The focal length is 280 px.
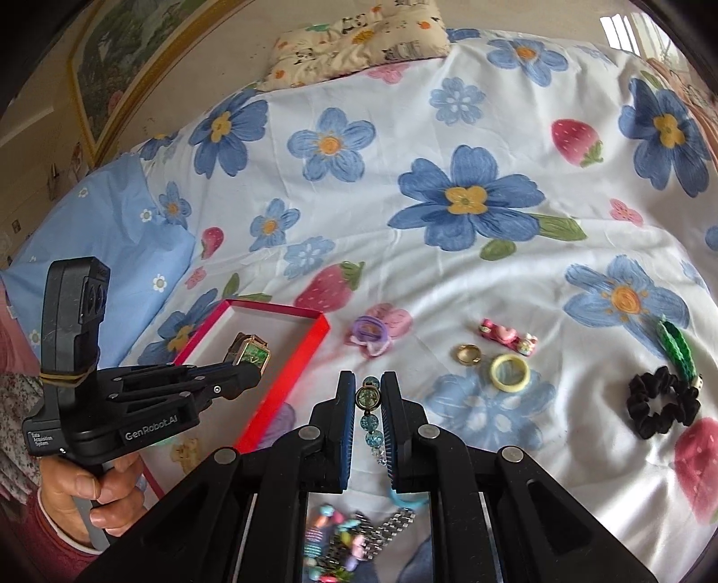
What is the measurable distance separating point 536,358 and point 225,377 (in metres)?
0.260

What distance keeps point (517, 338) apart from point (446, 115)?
449mm

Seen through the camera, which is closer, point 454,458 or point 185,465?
point 454,458

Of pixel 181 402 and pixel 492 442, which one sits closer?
pixel 181 402

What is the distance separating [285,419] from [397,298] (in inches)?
7.71

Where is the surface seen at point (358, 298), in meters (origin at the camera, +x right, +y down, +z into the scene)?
(-0.007, -0.013, 0.378)

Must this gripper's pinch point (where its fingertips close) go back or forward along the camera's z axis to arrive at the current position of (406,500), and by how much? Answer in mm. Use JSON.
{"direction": "forward", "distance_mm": 33}

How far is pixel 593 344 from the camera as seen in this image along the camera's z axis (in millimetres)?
191

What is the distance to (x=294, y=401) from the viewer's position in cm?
26.9

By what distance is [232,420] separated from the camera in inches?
10.53

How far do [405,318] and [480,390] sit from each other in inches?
4.99

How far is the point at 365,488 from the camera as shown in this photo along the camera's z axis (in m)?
0.182

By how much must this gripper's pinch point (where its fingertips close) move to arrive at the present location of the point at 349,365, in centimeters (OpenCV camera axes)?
(-1.7, 2.7, 16.7)

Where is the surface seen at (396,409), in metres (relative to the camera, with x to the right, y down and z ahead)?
(0.011, 0.036, 0.093)

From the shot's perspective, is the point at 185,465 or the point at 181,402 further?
the point at 185,465

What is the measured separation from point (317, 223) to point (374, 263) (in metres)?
0.217

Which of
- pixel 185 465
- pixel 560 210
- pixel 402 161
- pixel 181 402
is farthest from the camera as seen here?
pixel 402 161

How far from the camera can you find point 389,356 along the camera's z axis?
28.7 centimetres

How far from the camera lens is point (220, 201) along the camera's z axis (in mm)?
626

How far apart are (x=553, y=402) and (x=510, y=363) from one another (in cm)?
5.6

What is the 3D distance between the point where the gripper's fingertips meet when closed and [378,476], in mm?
113

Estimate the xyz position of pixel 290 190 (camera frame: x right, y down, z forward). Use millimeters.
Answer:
(-166, -263, 569)

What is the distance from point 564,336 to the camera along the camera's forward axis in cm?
21.2

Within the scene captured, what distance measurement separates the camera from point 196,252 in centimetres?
73.1

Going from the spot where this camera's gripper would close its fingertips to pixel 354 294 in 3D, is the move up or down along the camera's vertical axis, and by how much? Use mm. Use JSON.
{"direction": "up", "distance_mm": 54}

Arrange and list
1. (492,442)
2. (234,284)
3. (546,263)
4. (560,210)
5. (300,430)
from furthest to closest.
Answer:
(234,284) > (560,210) > (546,263) > (492,442) > (300,430)

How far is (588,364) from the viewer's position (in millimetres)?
183
